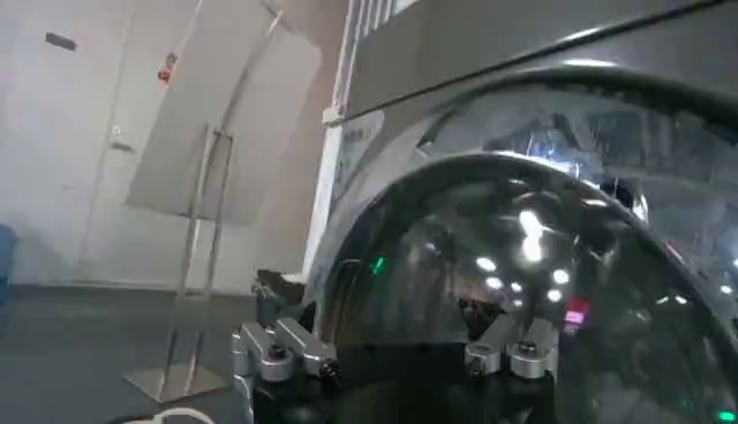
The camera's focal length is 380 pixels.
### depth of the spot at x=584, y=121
The camera is 27.5 cm from the spot at x=584, y=121.

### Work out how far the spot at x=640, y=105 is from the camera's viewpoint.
It's roughly 25.0 cm from the lens.

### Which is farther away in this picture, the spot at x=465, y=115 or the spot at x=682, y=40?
My answer is the spot at x=465, y=115.

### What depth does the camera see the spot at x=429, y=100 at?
43.2 cm or so.

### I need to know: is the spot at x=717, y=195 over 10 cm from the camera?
yes

